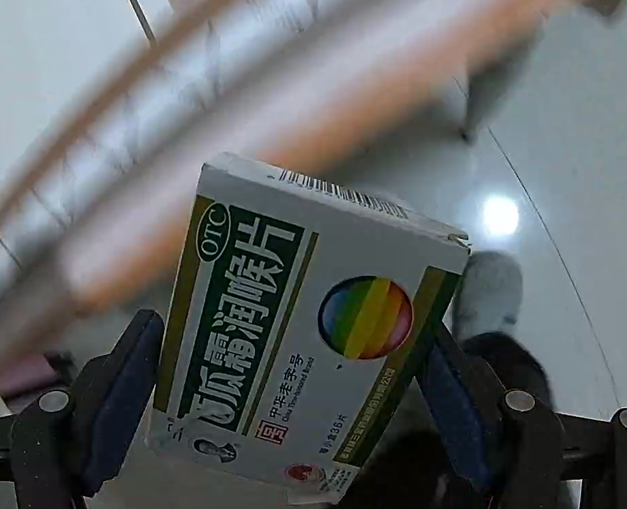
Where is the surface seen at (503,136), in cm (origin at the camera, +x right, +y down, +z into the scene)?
(35.9, -21.0, 69.8)

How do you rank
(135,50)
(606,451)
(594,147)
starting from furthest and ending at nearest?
(594,147), (135,50), (606,451)

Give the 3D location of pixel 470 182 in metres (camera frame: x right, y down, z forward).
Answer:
(0.292, -0.126, 0.727)

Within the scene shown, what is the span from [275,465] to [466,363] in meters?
0.063

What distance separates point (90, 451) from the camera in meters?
0.065

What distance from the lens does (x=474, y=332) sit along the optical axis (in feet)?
2.362

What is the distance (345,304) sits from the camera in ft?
0.310

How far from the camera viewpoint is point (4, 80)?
0.269 m

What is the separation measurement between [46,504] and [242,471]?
0.238 feet

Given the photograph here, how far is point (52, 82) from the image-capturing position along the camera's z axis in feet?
0.802

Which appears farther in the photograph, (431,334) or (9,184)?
(9,184)

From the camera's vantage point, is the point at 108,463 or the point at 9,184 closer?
the point at 108,463

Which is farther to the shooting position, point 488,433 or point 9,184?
point 9,184

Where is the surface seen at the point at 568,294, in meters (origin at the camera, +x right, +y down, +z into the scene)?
(0.471, 0.086, 0.666)

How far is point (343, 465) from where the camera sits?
11.2cm

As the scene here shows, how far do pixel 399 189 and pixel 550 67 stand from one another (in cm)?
39.7

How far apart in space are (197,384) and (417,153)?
0.728m

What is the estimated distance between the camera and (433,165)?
0.749 m

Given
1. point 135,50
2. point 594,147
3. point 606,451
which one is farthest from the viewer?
point 594,147

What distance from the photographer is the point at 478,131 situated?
661 millimetres

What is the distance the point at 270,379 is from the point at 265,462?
32mm

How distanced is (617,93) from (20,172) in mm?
927

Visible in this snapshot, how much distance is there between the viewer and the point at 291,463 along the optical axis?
11.2 centimetres
